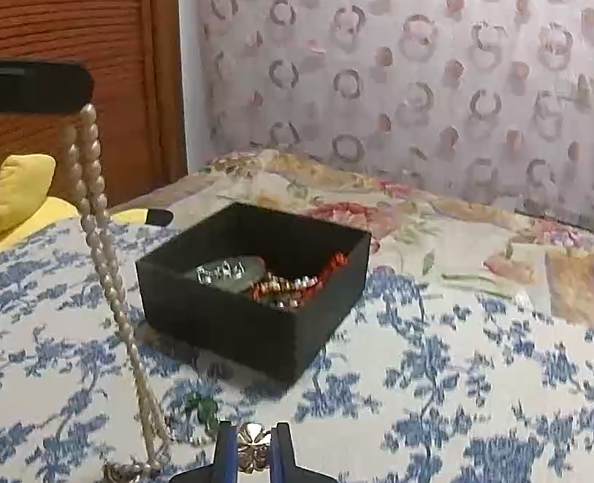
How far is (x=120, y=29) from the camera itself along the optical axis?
3.798ft

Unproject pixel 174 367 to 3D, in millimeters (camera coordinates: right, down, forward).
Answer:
(-82, 83, 285)

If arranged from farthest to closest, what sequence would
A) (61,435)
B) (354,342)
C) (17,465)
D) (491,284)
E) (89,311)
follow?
1. (491,284)
2. (89,311)
3. (354,342)
4. (61,435)
5. (17,465)

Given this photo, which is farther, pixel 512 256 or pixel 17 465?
pixel 512 256

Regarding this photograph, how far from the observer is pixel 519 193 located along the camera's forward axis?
1.96 meters

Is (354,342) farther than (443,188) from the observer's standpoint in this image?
No

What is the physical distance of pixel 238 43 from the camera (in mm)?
2152

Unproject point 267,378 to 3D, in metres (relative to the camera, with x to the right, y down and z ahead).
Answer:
(-0.018, 0.087, 0.278)

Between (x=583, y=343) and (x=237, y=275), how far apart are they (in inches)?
11.50

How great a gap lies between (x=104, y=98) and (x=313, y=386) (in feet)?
3.82

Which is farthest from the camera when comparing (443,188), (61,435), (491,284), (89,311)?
(443,188)

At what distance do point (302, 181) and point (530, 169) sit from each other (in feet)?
3.81

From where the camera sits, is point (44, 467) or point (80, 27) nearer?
point (44, 467)

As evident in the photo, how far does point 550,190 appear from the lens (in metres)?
1.87

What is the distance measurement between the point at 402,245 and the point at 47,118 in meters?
0.94

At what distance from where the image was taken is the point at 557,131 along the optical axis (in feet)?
5.79

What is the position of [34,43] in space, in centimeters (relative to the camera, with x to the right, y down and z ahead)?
(-60.5, -51.4, 88.4)

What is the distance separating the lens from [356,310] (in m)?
0.35

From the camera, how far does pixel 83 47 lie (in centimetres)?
104.1

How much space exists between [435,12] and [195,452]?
2063 mm

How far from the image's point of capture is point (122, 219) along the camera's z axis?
0.78m

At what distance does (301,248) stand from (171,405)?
0.17 m

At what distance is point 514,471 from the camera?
210mm
